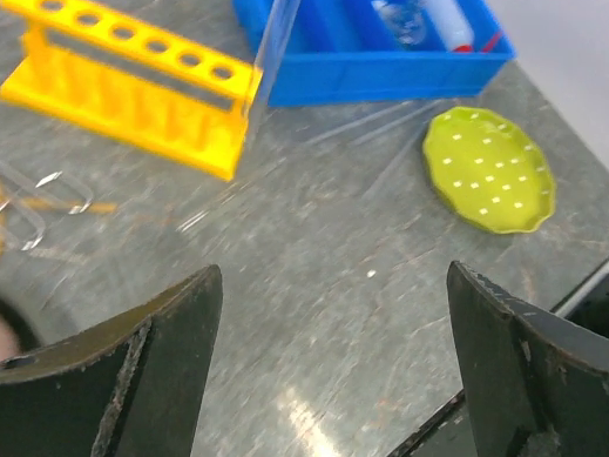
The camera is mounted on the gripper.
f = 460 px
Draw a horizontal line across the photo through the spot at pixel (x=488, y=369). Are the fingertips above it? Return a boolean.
True.
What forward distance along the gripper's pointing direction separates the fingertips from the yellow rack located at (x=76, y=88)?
Approx. 31.5 cm.
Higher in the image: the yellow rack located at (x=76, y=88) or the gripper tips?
The yellow rack located at (x=76, y=88).
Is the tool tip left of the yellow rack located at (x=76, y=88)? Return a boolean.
false
